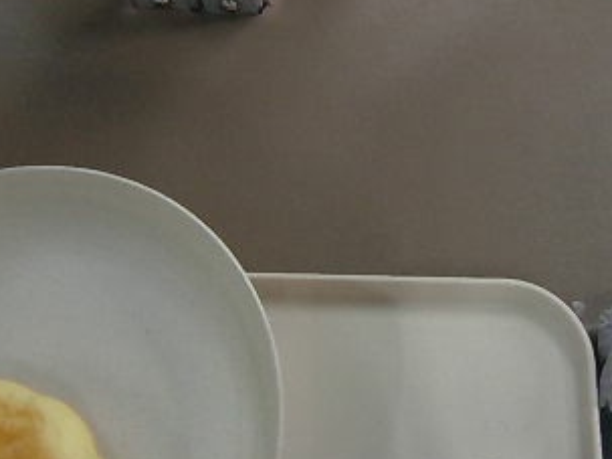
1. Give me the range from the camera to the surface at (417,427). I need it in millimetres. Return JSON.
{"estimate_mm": 365}
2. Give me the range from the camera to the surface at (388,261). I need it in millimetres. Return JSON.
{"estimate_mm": 396}
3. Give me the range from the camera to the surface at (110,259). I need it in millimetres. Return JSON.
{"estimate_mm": 388}
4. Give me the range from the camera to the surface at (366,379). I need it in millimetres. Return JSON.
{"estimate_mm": 375}
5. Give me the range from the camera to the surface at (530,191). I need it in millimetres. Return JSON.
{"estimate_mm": 402}
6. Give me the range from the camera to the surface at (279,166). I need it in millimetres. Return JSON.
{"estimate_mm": 419}
